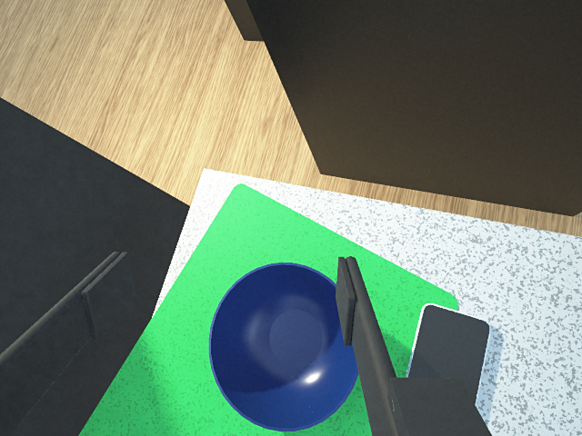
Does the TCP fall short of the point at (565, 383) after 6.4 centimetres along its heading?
Yes
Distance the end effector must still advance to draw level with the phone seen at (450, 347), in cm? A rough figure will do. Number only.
19
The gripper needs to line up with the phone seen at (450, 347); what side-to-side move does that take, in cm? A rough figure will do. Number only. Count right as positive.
20
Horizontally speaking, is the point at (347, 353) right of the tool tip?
Yes
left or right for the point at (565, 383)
right
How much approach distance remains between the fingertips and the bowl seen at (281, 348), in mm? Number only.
228
